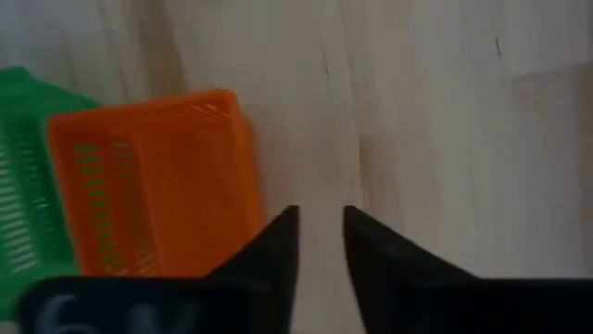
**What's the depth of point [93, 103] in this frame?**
Roughly 8 inches from the viewpoint.

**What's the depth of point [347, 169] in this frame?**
Roughly 8 inches from the viewpoint.

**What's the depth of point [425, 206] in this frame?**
Roughly 8 inches from the viewpoint.

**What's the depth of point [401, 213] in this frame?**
Roughly 8 inches from the viewpoint.

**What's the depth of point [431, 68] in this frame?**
Roughly 7 inches from the viewpoint.

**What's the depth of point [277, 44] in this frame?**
Roughly 8 inches from the viewpoint.

